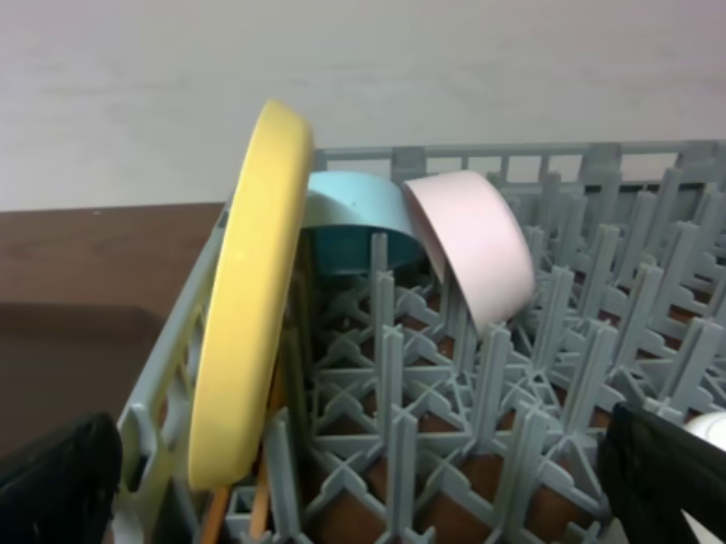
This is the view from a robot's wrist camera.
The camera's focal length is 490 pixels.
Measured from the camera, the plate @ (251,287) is 17 cm away.
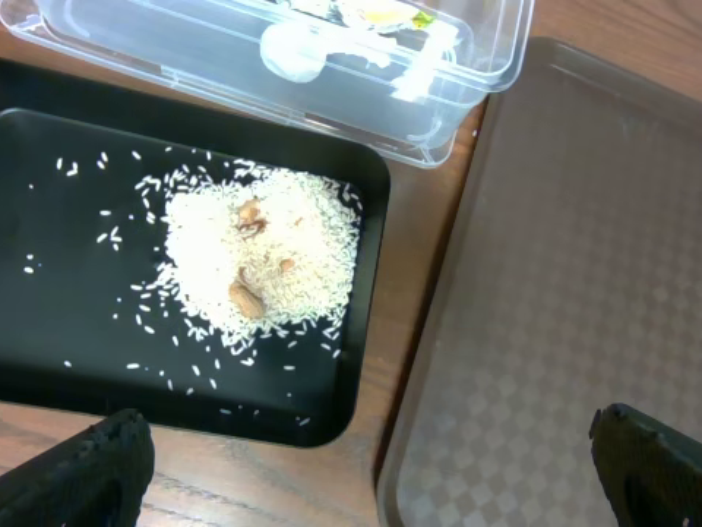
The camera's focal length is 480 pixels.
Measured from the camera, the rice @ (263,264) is 31 cm away.
